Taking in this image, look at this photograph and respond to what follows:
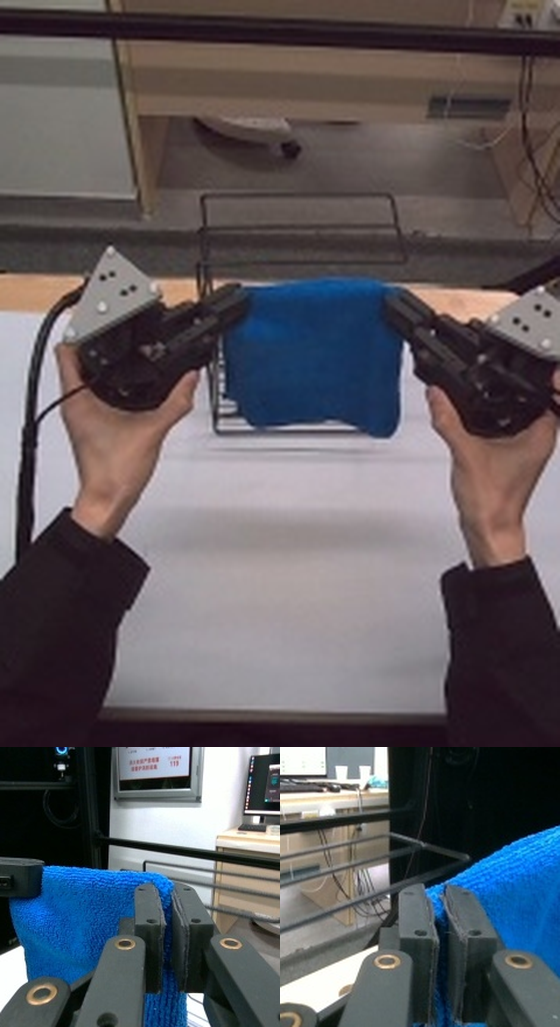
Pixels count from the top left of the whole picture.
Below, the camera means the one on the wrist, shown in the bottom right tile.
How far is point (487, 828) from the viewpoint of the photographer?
4.844 feet

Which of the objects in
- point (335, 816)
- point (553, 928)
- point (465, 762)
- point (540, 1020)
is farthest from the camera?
point (465, 762)

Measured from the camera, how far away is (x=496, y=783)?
1.37 metres

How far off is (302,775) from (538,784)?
118.7cm

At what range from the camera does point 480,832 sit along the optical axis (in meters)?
1.51

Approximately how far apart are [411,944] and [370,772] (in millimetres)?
2199

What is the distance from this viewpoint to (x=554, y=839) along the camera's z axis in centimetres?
15.9

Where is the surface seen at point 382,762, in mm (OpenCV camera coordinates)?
(-626, -2029, 5193)

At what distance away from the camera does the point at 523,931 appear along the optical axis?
0.15 meters

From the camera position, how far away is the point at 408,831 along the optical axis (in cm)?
147.7

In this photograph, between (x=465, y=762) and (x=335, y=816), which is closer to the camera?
(x=335, y=816)

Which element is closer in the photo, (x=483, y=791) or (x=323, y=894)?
(x=483, y=791)

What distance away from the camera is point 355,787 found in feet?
5.59

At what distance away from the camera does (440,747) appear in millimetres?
1378

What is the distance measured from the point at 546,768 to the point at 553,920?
46.69 inches

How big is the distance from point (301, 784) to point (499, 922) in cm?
171.8

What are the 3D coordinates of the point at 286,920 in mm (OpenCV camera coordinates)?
(-777, 196, 1804)

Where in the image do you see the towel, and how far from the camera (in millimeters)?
(544, 908), 158 millimeters
